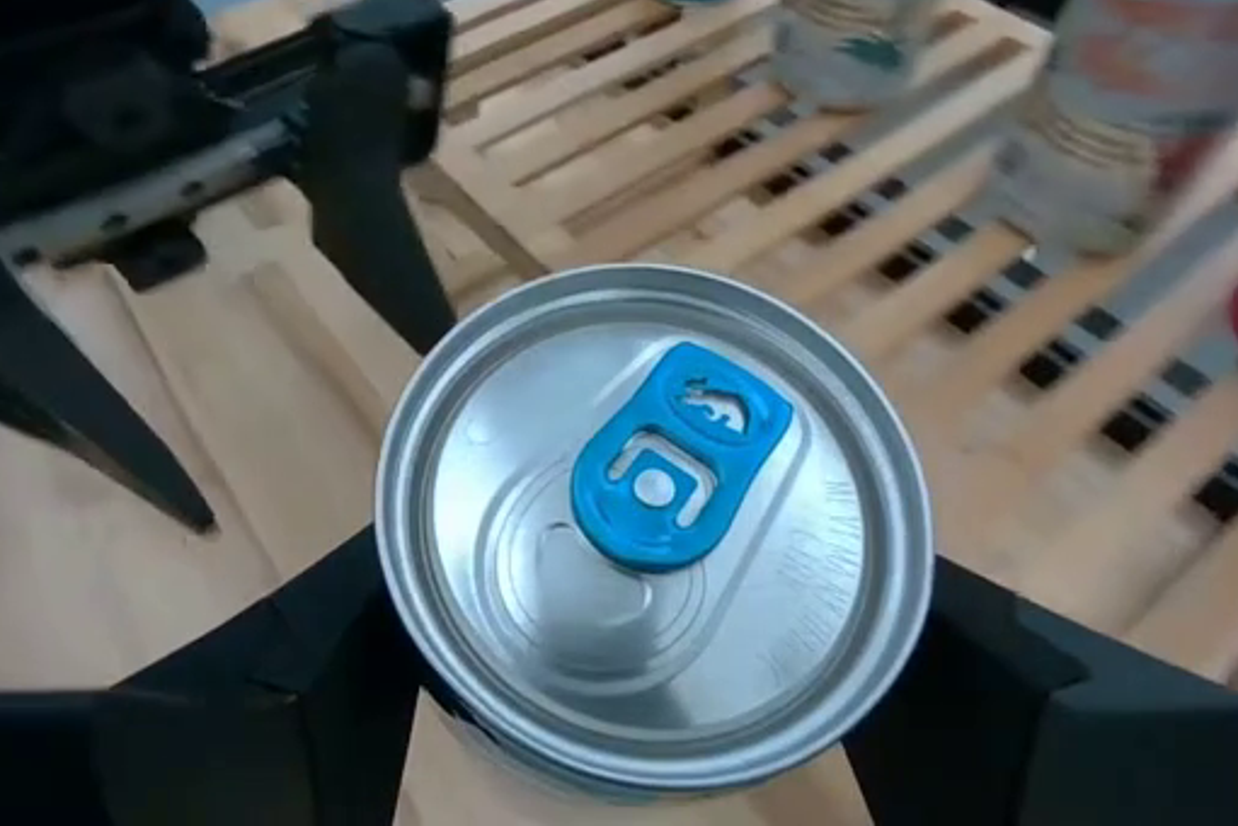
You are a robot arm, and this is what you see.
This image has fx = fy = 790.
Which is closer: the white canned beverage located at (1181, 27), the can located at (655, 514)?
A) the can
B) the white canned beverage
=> A
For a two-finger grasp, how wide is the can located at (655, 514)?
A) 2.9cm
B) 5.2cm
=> B
